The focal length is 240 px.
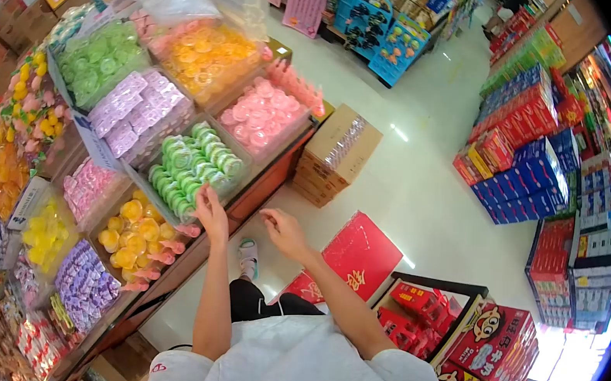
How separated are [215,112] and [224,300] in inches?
23.65

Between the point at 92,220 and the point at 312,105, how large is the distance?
0.846m

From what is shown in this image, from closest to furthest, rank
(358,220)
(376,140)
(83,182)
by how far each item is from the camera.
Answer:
(83,182)
(376,140)
(358,220)

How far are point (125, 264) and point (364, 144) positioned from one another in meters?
1.012

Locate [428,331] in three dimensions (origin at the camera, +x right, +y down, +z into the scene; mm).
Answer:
(903, 983, 1297)

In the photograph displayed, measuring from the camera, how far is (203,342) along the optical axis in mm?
344

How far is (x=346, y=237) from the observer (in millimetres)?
1477

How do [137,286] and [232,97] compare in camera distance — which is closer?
[137,286]

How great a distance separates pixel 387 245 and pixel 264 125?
120.1cm

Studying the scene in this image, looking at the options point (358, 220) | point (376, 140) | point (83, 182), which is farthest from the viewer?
point (358, 220)

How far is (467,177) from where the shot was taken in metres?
1.691

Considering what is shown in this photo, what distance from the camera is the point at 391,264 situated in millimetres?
1529

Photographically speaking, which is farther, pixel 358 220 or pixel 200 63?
pixel 358 220

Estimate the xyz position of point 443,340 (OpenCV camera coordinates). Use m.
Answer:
(0.584, 0.600, 0.699)

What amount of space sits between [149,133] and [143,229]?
11.62 inches

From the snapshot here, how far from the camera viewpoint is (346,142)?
979 mm

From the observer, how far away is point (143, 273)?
1.806ft

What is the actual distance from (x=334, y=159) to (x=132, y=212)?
0.769 metres

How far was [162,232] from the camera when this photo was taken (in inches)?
24.52

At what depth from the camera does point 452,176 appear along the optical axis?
5.718ft

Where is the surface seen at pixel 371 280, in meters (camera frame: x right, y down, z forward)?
(0.446, 0.593, 1.456)

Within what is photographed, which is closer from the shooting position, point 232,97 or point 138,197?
point 138,197

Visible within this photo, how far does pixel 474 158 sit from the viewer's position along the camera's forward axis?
5.217 feet
